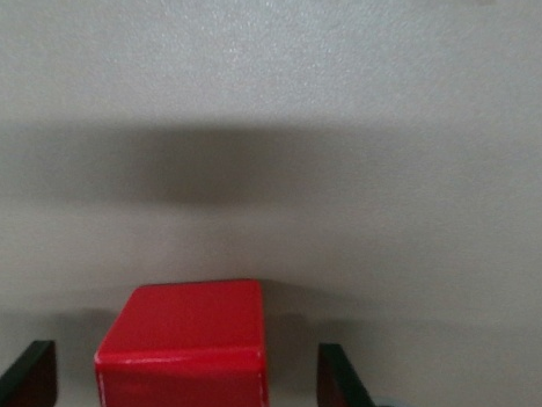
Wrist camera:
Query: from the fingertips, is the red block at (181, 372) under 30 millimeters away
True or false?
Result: False
